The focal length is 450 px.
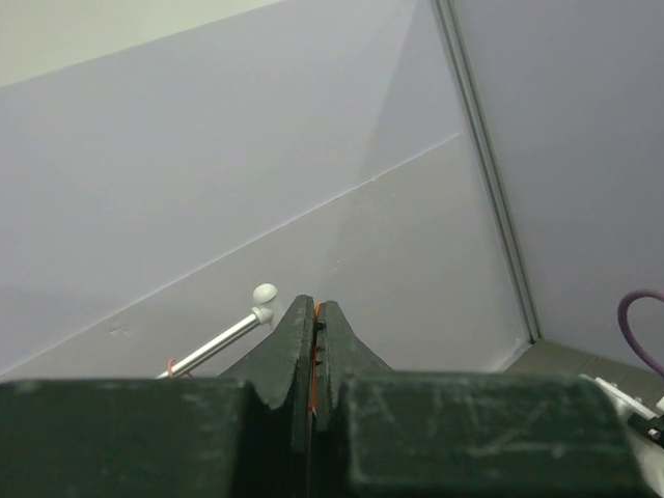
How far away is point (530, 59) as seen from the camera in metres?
0.856

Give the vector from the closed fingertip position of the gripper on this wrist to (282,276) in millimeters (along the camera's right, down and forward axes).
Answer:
(-82, 30, 649)

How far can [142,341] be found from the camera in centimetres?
68.0

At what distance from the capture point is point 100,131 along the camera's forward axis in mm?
622

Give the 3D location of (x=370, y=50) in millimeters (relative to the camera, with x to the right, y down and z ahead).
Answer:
(73, -374, 847)

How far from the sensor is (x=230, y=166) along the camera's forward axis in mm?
727

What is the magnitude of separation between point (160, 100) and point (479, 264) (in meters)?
0.769

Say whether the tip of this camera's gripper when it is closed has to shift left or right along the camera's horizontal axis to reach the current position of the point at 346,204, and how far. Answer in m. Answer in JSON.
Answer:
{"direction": "right", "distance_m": 0.032}

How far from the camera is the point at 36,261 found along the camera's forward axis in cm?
59.8

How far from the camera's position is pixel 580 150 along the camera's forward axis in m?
0.860

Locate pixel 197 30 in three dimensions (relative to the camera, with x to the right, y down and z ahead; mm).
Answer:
(-205, -333, 677)

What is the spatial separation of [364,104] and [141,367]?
0.604 meters

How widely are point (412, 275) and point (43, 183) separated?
68.4cm

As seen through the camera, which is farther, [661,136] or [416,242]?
[416,242]

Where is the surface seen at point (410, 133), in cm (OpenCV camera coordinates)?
(15.8, -23.4, 91.5)

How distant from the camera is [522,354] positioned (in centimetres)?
114.4

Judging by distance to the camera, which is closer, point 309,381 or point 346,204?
point 309,381

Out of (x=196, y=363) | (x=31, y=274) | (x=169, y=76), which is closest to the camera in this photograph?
(x=196, y=363)

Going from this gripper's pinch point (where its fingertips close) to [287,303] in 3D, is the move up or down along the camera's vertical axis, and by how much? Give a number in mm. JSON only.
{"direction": "down", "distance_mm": 79}

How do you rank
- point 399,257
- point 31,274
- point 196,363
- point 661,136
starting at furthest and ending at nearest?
point 399,257 → point 661,136 → point 31,274 → point 196,363

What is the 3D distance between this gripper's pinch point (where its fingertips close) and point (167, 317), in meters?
0.609

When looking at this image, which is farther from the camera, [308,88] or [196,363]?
[308,88]

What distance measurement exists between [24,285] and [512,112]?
0.925 metres

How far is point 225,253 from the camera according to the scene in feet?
2.419

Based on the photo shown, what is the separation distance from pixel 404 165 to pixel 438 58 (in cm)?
23.9

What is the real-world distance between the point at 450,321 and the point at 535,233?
0.912 ft

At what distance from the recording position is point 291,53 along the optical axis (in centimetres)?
76.2
